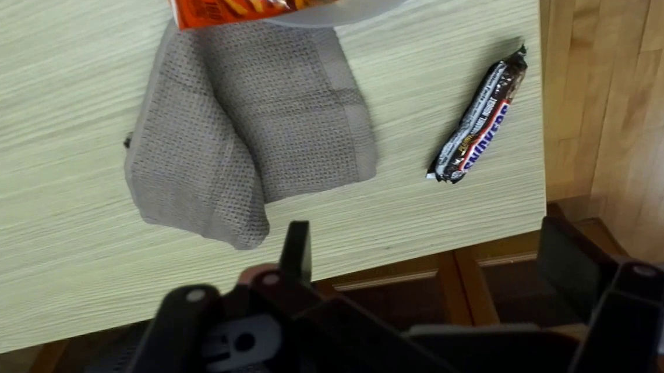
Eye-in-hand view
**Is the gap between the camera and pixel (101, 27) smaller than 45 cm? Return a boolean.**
True

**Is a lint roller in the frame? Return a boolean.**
False

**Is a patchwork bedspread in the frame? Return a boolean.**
False

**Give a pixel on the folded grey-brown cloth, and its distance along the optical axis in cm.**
(248, 123), 37.2 cm

